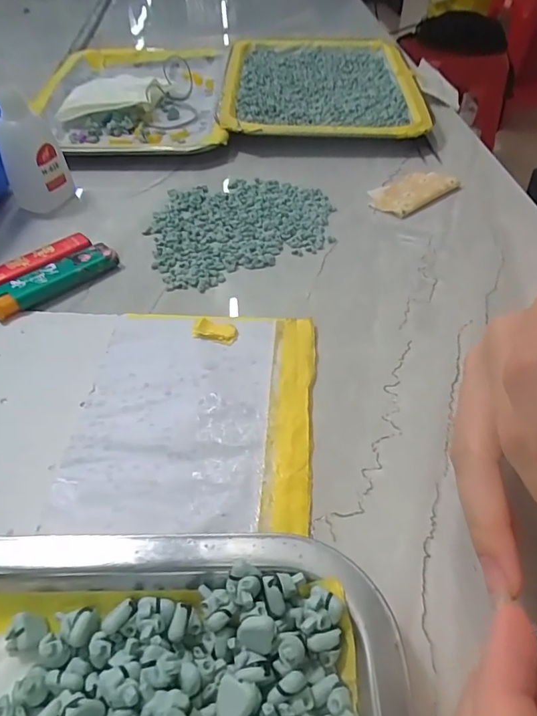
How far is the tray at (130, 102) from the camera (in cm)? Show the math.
Edge pixels: (31, 102), (218, 99)
Real size ≈ 18.8 cm
Size in pixels = √((218 - 31)² + (102 - 99)²) = 187 px
Focal length ≈ 490 px
Distance = focal length × real size / size in pixels = 490 × 18.8 / 187 = 49.3 cm
